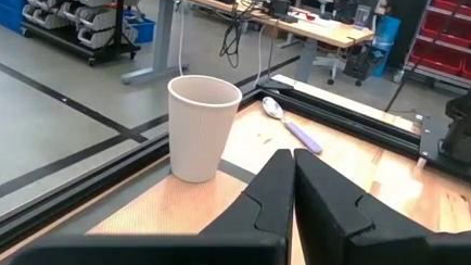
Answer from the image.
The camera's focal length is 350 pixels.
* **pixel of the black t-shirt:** can't see any black t-shirt
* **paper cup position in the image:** [202, 128]
